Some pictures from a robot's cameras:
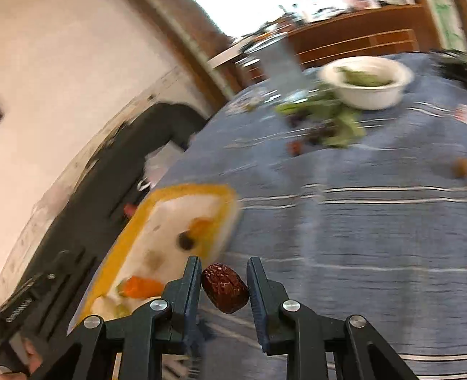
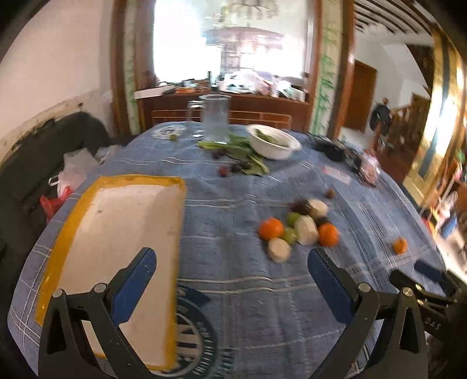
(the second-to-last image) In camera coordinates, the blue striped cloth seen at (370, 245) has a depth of 167 millimetres.
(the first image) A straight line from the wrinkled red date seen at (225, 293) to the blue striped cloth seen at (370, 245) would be 143 millimetres long.
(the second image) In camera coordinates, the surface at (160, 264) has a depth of 214 millimetres.
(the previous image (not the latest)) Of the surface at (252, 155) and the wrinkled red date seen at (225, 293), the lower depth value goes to the wrinkled red date seen at (225, 293).
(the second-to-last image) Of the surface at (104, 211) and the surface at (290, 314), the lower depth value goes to the surface at (290, 314).
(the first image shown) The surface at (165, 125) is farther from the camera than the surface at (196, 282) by 1170 millimetres.
